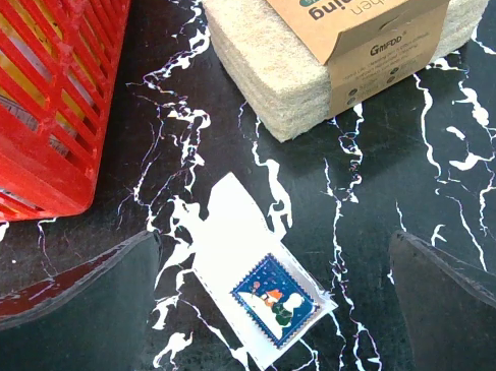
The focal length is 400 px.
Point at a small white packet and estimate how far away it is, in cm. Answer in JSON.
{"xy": [270, 300], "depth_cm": 19.8}
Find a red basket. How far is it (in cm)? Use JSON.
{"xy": [39, 10], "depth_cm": 18.5}
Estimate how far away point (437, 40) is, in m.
0.232
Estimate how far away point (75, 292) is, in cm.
8.9
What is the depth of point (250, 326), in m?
0.198
